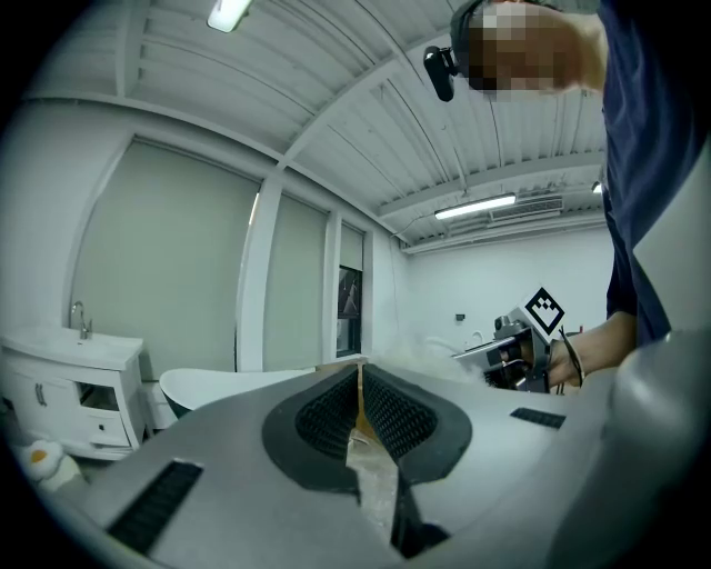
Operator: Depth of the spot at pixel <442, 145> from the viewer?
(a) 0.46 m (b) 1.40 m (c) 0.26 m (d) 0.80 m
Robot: (b) 1.40 m
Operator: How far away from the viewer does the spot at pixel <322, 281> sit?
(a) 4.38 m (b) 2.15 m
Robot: (b) 2.15 m
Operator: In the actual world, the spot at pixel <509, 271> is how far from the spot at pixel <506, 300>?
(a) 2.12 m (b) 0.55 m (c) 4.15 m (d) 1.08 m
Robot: (b) 0.55 m
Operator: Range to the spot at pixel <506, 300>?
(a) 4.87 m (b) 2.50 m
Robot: (b) 2.50 m
